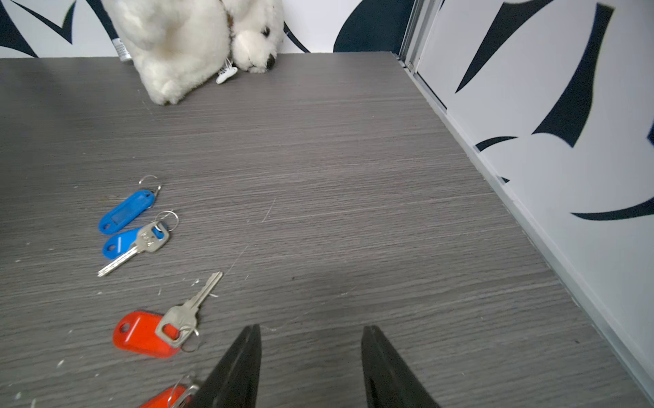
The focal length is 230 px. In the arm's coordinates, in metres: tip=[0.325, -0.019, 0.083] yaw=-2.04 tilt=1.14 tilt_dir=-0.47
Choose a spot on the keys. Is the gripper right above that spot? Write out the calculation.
Keys: pixel (143, 336)
Where the gripper would land: (316, 360)
Gap right in the image: about -0.118 m
Gap up in the image: about 0.011 m
Image right, in the arm's axes = (cos(yaw), sin(yaw)) = (cos(-2.04), sin(-2.04)) = (-0.452, -0.892)
Image up, in the arm's axes = (-sin(yaw), cos(yaw)) = (0.892, -0.452)
Move = gap right * image right + gap up * image up = -0.118 * (-0.452, -0.892) + 0.011 * (0.892, -0.452) = (0.063, 0.100) m
New position = tip + move = (0.325, -0.019) + (0.063, 0.100) = (0.388, 0.081) m
Length of the move = sqrt(0.063^2 + 0.100^2) = 0.118 m
Lined up (within 0.02 m)? 0.118 >= 0.02, so no
